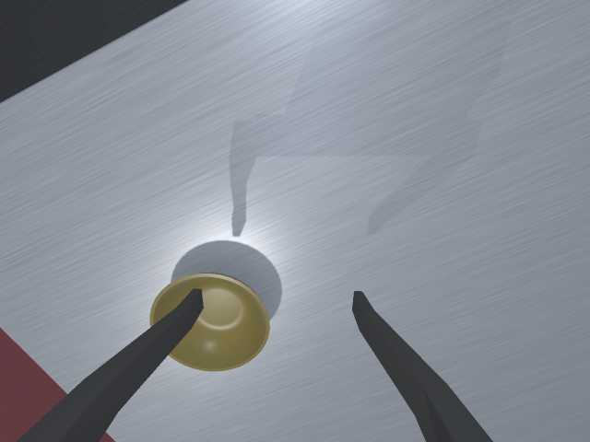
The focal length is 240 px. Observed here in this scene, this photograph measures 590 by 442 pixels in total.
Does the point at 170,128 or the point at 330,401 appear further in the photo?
the point at 330,401

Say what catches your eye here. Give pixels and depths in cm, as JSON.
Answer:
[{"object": "bowl", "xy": [219, 322], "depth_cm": 22.6}]

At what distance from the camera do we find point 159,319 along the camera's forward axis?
0.657 ft

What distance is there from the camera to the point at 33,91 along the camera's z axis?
0.169 m

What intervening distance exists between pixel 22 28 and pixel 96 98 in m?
0.960

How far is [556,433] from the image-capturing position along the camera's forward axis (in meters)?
0.296

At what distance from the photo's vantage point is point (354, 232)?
20.9 centimetres

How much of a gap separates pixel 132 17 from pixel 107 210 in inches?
32.85

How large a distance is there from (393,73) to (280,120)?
0.293 feet

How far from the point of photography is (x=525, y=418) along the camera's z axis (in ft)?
0.939

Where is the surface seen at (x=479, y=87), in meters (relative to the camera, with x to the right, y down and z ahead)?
(0.140, -0.101, 0.178)

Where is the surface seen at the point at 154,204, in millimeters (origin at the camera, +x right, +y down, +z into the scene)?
(-117, -13, 195)

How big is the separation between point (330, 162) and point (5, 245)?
284mm

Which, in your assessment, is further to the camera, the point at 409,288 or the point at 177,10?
the point at 409,288

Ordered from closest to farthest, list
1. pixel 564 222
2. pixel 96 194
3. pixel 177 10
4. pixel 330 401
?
pixel 177 10
pixel 96 194
pixel 564 222
pixel 330 401

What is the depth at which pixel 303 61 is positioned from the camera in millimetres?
169

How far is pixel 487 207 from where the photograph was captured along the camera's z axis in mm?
206

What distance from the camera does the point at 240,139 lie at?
0.183 meters
